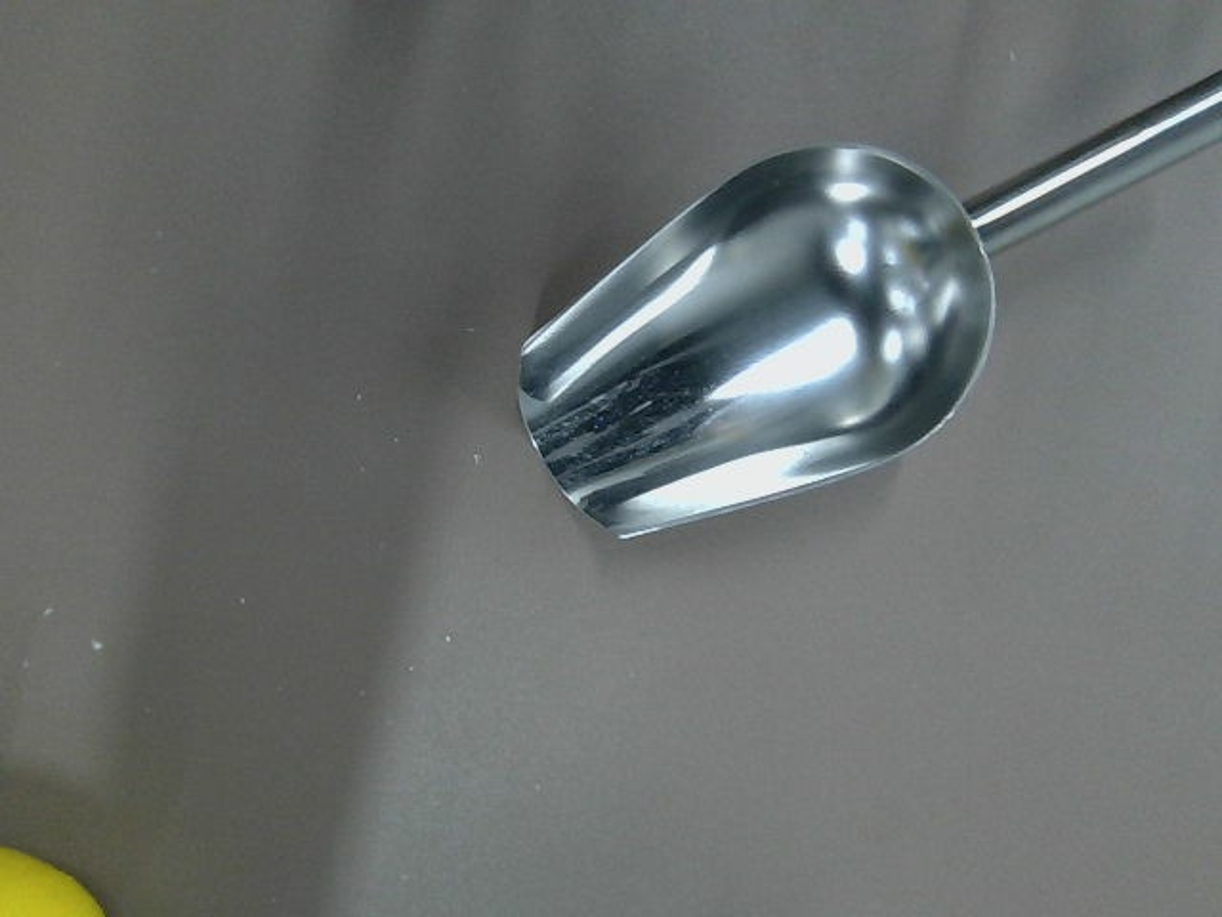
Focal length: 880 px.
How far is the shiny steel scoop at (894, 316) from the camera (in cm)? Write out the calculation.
True span ≈ 8.7 cm
Endpoints: (839, 148), (933, 431)
Apparent span = √((933 - 839)² + (431 - 148)²) = 298 px
Depth = focal length × true span / apparent span = 880 × 8.7 / 298 = 25.7 cm
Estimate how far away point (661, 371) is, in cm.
27.9
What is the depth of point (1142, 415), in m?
0.303
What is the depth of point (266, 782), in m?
0.303
